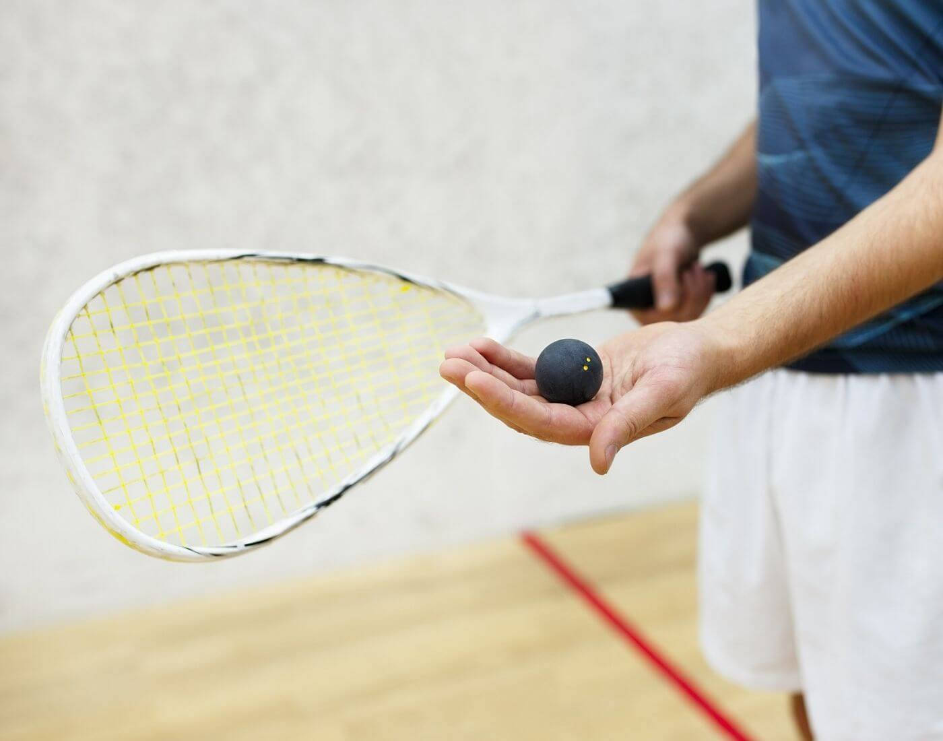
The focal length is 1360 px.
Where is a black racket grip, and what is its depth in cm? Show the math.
Location: (646, 292)
Endpoints: (612, 297), (729, 274)
Size in pixels = sqrt((729 - 612)**2 + (297 - 274)**2) = 119 px
True size ~ 10.0 cm
Depth = focal length * true size / size in pixels = 1360 * 10.0 / 119 = 114.3 cm
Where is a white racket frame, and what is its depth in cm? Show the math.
Location: (120, 528)
Endpoints: (54, 438), (611, 297)
Size in pixels = sqrt((611 - 54)**2 + (438 - 297)**2) = 575 px
True size ~ 36.8 cm
Depth = focal length * true size / size in pixels = 1360 * 36.8 / 575 = 87.0 cm
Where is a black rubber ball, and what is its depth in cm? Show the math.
Location: (568, 372)
Endpoints: (534, 370), (601, 374)
Size in pixels = sqrt((601 - 534)**2 + (374 - 370)**2) = 67 px
True size ~ 4.4 cm
Depth = focal length * true size / size in pixels = 1360 * 4.4 / 67 = 89.3 cm
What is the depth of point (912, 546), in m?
1.01
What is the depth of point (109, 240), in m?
1.62
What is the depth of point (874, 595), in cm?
102.6
